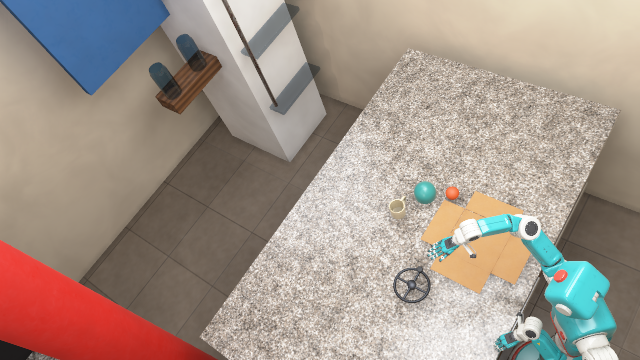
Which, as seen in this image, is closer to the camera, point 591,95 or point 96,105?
point 591,95

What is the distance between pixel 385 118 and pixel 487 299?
1039 mm

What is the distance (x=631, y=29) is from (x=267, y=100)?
2.02 m

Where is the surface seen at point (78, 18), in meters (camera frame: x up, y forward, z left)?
(0.791, 2.494, 1.183)

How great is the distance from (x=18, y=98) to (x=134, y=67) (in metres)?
0.76

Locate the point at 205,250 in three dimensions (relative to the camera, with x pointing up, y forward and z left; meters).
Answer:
(-0.496, 3.582, 0.806)

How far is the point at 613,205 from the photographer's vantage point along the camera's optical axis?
9.984ft

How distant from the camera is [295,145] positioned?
3.77 meters

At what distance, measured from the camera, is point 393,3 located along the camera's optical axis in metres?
2.76

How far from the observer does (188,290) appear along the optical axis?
3.45 meters

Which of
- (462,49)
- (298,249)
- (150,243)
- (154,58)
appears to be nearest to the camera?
(298,249)

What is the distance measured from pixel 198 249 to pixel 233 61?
1396 millimetres

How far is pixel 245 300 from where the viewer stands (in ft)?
7.46

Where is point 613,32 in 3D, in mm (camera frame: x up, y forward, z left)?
(619, 2136, -1231)

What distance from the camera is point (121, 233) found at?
12.609ft

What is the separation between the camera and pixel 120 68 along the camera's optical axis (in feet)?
10.86

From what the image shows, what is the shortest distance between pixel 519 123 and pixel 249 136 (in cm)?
207.3

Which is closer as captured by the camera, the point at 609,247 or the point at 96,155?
the point at 609,247

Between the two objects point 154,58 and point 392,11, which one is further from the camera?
point 154,58

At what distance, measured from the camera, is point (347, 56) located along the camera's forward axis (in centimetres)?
343.2

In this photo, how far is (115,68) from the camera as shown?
276.5 cm

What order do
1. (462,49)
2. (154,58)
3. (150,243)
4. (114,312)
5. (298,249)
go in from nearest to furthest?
(114,312)
(298,249)
(462,49)
(154,58)
(150,243)

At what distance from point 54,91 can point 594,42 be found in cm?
288.1
